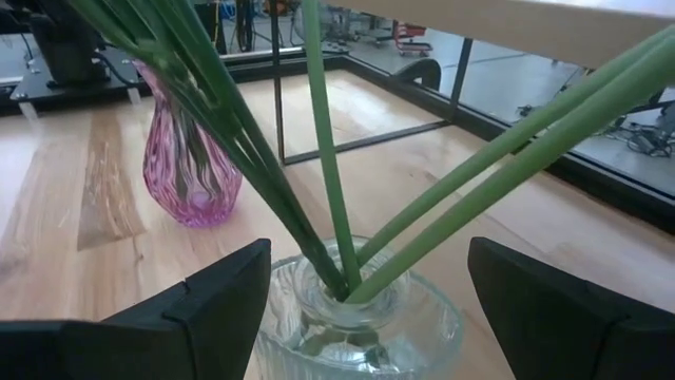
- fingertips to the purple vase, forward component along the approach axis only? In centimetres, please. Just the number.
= 10.4
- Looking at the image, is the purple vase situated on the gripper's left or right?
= left
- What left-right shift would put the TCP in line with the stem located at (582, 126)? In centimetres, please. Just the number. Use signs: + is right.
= 2.7
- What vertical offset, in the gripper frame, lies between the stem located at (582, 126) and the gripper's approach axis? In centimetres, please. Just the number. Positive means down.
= -4.7
